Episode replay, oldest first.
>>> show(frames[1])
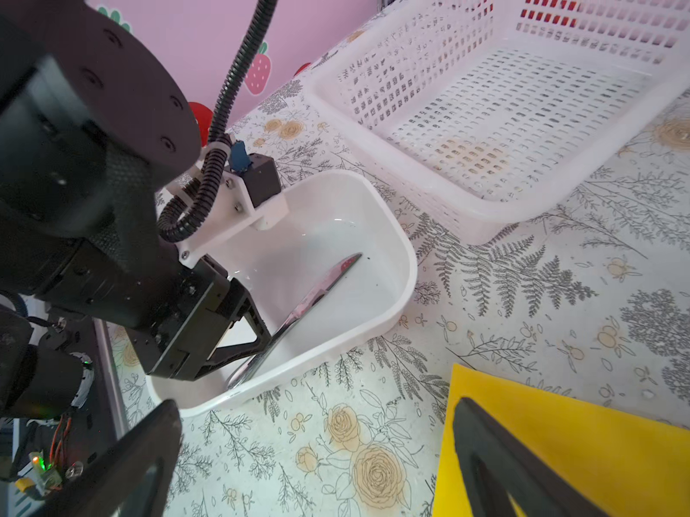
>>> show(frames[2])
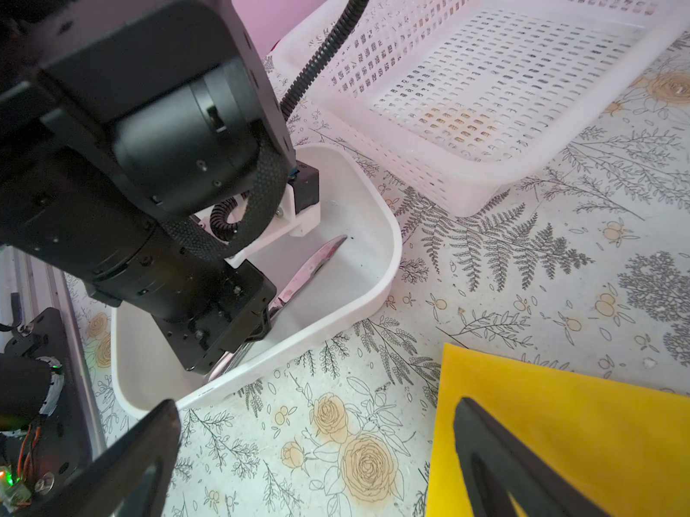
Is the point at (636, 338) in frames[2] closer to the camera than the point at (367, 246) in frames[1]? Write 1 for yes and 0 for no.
1
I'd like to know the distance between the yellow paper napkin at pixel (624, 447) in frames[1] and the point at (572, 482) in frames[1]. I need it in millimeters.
about 41 mm
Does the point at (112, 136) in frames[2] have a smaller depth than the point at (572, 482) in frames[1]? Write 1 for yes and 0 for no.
1
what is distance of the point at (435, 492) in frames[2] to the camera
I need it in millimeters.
about 198 mm
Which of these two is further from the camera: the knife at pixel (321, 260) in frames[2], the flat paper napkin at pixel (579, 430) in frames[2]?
the knife
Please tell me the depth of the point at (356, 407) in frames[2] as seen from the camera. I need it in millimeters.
about 229 mm
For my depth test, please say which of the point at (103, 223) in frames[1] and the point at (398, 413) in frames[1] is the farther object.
the point at (398, 413) in frames[1]
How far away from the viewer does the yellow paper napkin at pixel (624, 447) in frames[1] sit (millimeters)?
about 212 mm
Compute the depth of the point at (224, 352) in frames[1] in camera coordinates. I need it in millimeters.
about 210 mm
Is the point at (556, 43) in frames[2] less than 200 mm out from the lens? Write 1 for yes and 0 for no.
0
